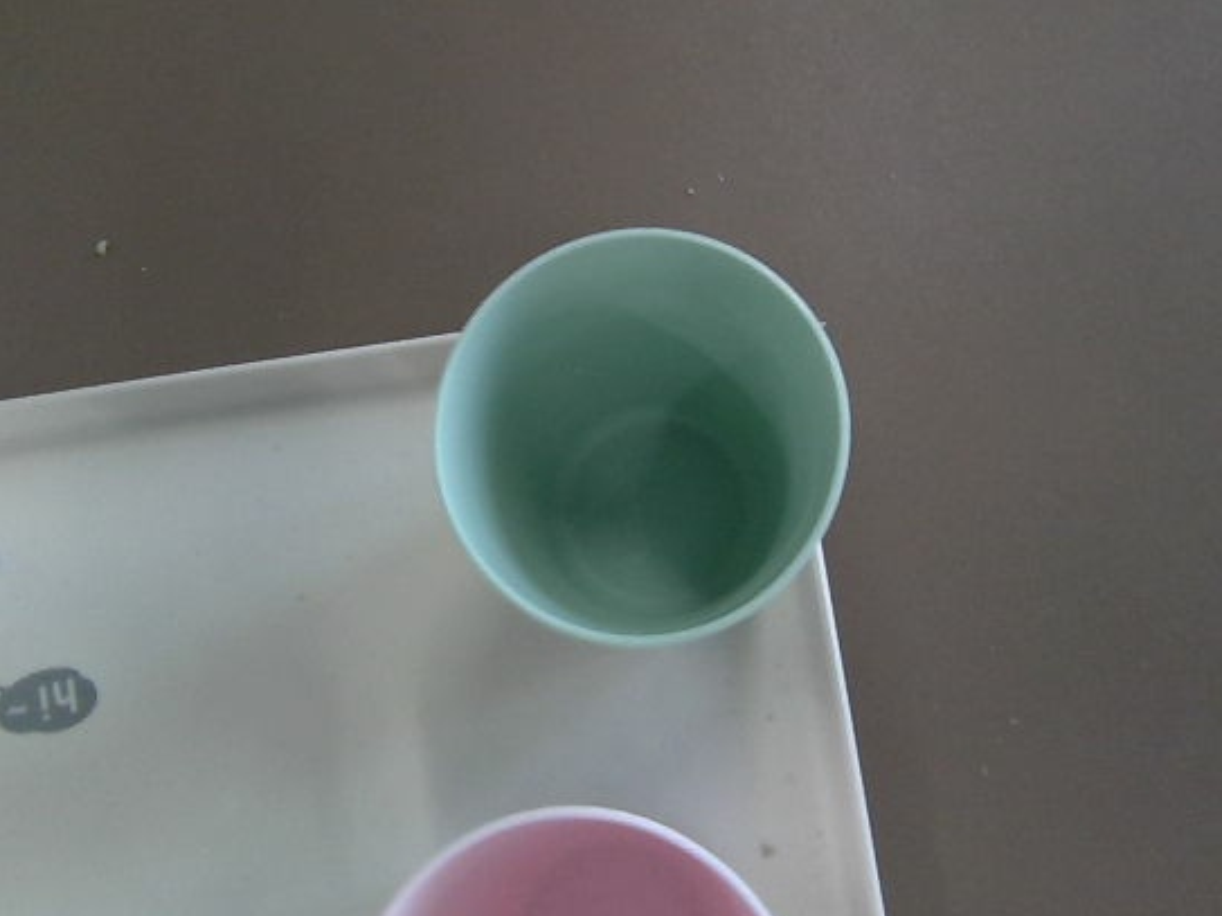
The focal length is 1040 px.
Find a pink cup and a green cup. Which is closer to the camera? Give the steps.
Pink cup: at (556, 896), depth ≈ 23.1 cm
Green cup: at (642, 424), depth ≈ 26.6 cm
Compare the depths: 23.1 < 26.6
Closer: pink cup
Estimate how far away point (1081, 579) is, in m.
0.255
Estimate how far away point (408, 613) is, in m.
0.268
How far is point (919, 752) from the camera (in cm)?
24.9
